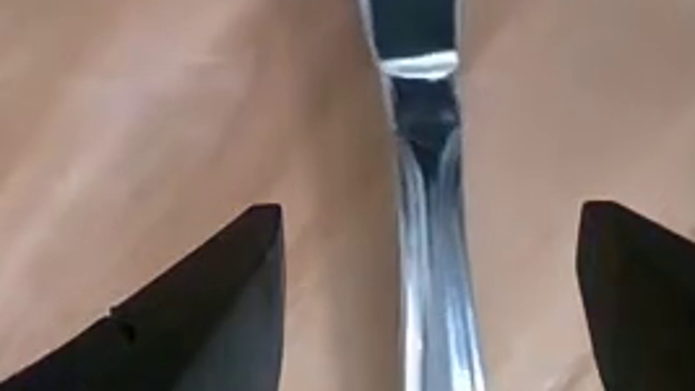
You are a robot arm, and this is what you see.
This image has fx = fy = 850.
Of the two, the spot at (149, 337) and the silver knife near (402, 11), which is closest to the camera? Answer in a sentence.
Measured from the camera, the closer of the spot at (149, 337) and the silver knife near (402, 11) is the spot at (149, 337).
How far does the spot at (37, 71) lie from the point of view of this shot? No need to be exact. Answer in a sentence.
From the viewpoint of this photo, the spot at (37, 71) is 5 in away.
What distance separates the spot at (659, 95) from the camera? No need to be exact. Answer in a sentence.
The distance between the lens and the spot at (659, 95) is 6 in.
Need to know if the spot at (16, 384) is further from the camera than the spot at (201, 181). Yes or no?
No.
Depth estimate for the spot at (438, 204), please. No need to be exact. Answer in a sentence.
The spot at (438, 204) has a depth from the camera of 6 in.
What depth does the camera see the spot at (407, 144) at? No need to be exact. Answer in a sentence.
From the viewpoint of this photo, the spot at (407, 144) is 5 in away.
